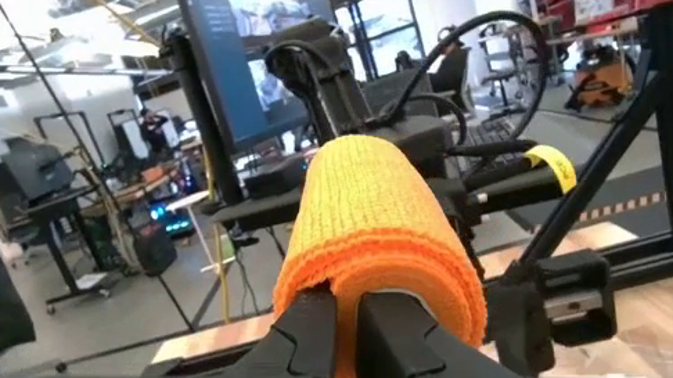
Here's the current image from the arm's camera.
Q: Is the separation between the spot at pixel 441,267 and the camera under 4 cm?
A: No
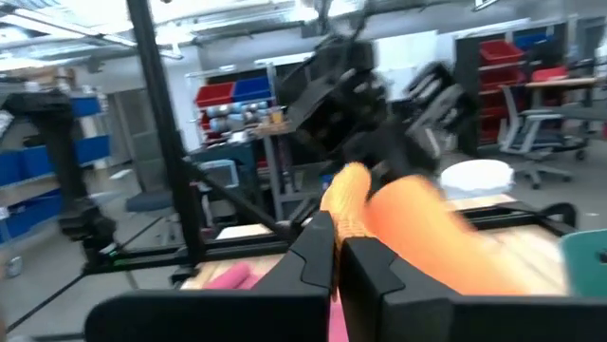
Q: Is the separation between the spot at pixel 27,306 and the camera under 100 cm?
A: No
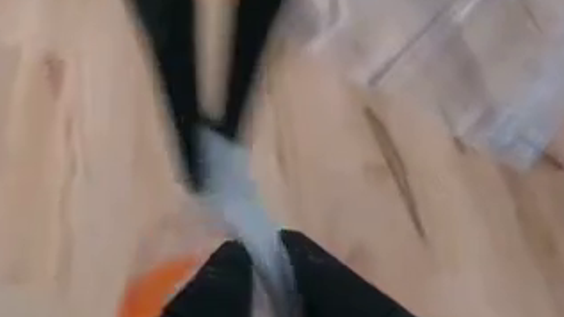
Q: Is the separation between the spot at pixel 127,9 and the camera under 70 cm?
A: Yes
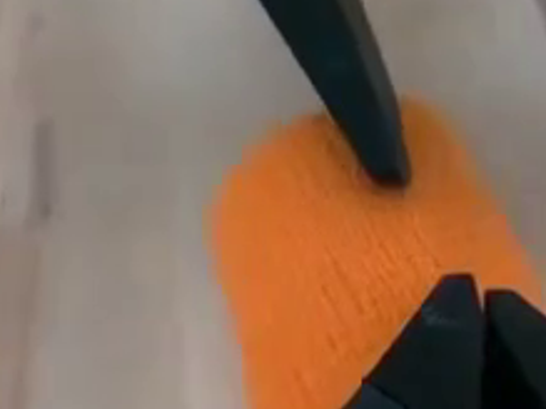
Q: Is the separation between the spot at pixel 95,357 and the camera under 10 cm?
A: No
